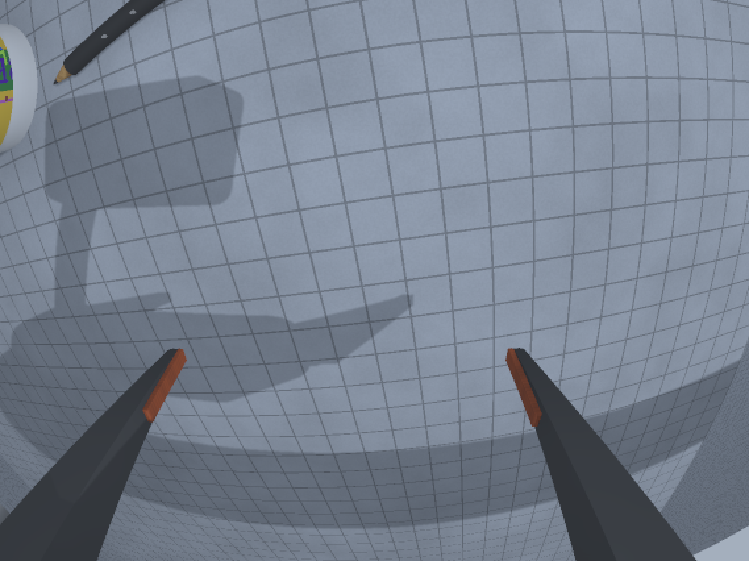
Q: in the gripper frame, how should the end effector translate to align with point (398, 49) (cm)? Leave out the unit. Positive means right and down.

(+1.7, -8.0)

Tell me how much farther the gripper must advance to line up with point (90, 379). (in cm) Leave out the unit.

5.5

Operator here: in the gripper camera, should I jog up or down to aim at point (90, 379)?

down

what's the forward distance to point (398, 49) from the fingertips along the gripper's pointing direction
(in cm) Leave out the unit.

5.1

